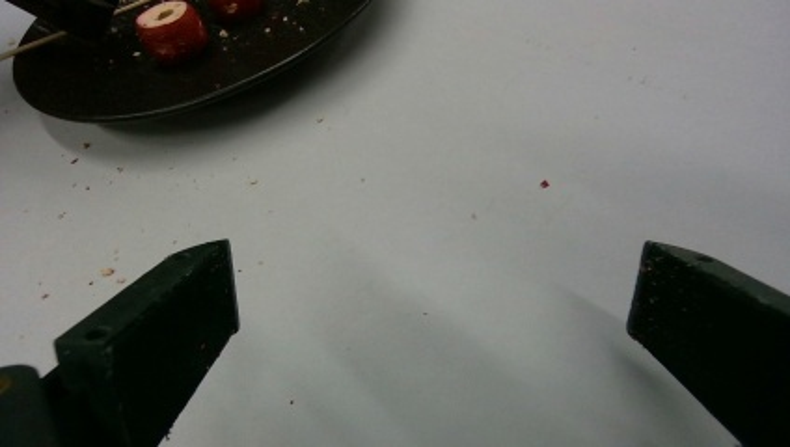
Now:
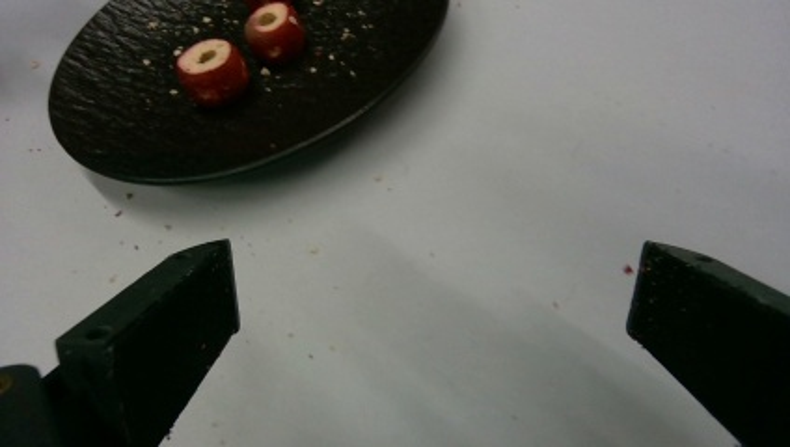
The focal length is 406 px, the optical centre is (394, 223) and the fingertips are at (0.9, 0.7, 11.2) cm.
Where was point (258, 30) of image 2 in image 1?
out of view
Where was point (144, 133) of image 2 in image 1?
[103, 86]
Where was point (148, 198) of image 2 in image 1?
[102, 145]
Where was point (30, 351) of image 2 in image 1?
out of view
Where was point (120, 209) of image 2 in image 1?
[76, 157]
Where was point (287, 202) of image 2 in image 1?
[234, 143]
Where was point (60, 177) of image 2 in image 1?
[22, 131]
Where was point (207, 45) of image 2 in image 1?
[166, 6]
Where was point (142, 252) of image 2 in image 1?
[93, 192]
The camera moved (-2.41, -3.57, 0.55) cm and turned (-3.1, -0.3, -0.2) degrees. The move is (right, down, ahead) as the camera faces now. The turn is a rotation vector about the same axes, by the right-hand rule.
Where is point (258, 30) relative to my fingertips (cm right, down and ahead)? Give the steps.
In image 1: out of view, so can't triangulate
Depth by eye ≈ 19.3 cm
Right of the camera = (x − centre x) × depth ÷ focal length = (258 − 394) × 19.3 ÷ 406 = -6.5 cm
Down from the camera = (y − centre y) × depth ÷ focal length = (30 − 223) × 19.3 ÷ 406 = -9.2 cm
Offset = (right, down, depth) − fingertips = (-6.5, -9.2, 19.3) − (0.9, 0.7, 11.2) = (-7.4, -9.9, 8.1) cm
Is that point where the fingertips would close? no
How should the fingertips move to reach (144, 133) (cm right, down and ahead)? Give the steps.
In image 1: (103, 86)
Lens distortion: small
Corrected for the turn = (103, 86) rotated by (3.1, 0.3, 0.2) degrees = (101, 61)
Shift in y = 61 − 133 = -72 px
Pixels from centre = 61 − 223 = -162 px
Depth = (focal length × move down − pixels from centre × move ahead) ÷ shift = (406 × (-3.57) − (-162) × 0.55) ÷ (-72) = (-1449.42 − (-89.1)) ÷ (-72) = -1360.32 ÷ (-72) = 18.9 cm
Right of the camera = (x − centre x) × depth ÷ focal length = (144 − 394) × 18.9 ÷ 406 = -11.6 cm
Down from the camera = (y − centre y) × depth ÷ focal length = (133 − 223) × 18.9 ÷ 406 = -4.2 cm
Offset = (right, down, depth) − fingertips = (-11.6, -4.2, 18.9) − (0.9, 0.7, 11.2) = (-12.5, -4.9, 7.7) cm
Is that point where the fingertips would close? no
